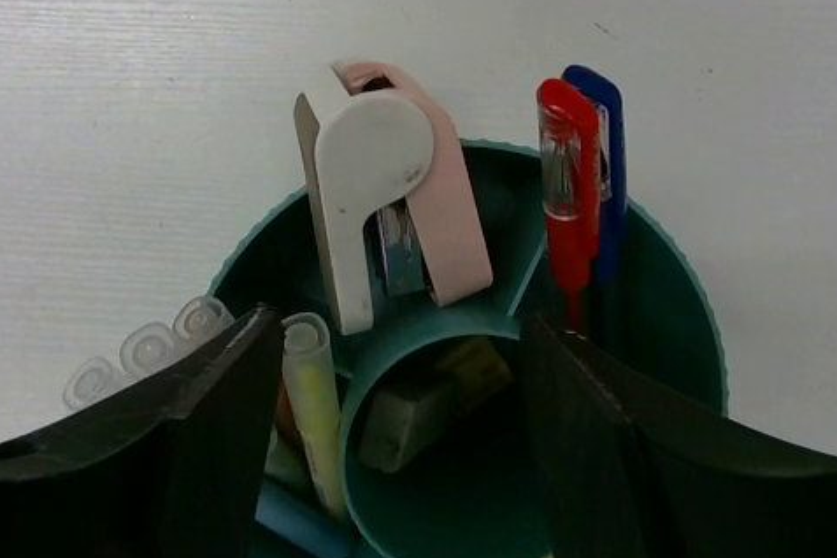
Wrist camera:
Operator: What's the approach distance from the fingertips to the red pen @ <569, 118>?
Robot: 0.028 metres
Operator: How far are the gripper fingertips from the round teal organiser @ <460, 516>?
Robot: 0.063 metres
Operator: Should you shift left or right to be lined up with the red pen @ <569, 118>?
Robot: Right
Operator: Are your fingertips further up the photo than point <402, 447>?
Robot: Yes
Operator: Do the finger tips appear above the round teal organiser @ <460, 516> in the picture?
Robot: Yes
